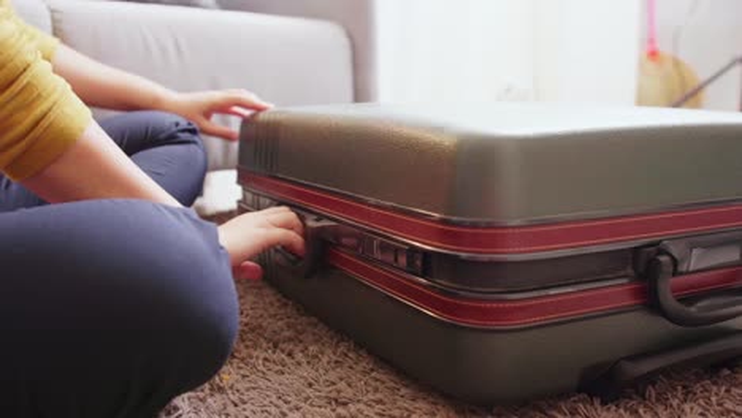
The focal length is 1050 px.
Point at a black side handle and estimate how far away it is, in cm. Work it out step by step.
Pixel: (311, 246)
Edges: (295, 271), (327, 220)
Size in the image = √((327 - 295)² + (271 - 220)²) = 60 px
Real size ≈ 9.0 cm
Distance from the camera = focal length × real size / size in the image = 1050 × 9.0 / 60 = 157.5 cm
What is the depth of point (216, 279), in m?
1.230
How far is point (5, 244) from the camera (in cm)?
118.0
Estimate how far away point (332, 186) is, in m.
1.521
